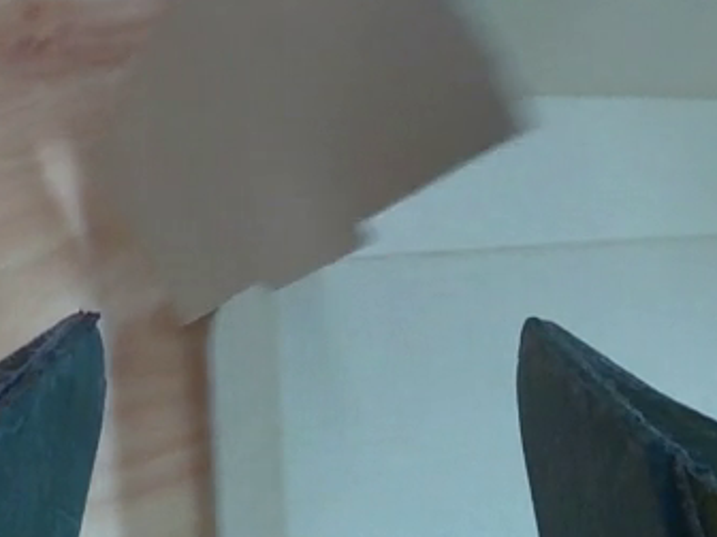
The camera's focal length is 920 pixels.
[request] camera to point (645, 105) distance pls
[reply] Point (645, 105) sits about 38.5 cm away.
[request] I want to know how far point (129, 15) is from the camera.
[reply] I'd say 30.1 cm.
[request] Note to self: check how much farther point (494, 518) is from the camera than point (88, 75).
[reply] About 6.7 cm.
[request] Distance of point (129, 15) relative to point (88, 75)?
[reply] Best guess: 2.5 cm.
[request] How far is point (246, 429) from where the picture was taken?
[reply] 31.7 cm.
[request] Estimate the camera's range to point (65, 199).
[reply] It's 29.2 cm away.
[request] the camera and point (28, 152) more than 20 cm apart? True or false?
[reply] True.
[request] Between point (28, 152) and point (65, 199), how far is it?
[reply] 1.9 cm
